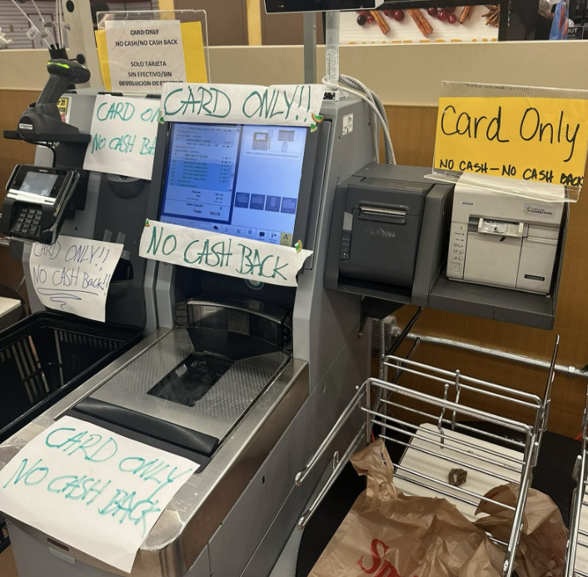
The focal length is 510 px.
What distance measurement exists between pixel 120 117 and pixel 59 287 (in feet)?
1.38

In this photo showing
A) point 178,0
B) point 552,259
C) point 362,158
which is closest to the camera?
point 552,259

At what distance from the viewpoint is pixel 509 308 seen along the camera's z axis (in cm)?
89

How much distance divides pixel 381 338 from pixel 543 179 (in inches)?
25.1

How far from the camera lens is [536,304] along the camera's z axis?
35.4 inches

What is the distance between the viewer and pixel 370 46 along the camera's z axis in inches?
55.8

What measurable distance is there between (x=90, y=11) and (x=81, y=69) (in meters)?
0.45

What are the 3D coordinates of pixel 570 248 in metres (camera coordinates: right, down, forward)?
(0.72, -0.10, 1.34)

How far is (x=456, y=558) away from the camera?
849 mm

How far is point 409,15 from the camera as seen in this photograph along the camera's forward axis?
10.7ft

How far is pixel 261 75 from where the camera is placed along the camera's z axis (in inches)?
62.4

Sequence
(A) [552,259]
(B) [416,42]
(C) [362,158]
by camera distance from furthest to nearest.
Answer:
(B) [416,42] > (C) [362,158] > (A) [552,259]

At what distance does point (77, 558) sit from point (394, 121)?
1259mm

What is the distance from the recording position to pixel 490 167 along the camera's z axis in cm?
92

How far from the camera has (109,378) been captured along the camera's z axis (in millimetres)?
1014

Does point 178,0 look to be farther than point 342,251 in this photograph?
Yes

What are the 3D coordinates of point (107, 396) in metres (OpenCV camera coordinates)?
(-0.35, 0.20, 0.96)

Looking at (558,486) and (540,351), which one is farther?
(540,351)

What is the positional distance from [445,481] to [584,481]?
0.38 m

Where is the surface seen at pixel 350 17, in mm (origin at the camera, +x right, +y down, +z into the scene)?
(322, -1552, 2932)

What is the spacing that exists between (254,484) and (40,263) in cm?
75

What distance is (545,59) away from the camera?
4.03 feet

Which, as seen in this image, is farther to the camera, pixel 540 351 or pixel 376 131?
pixel 540 351
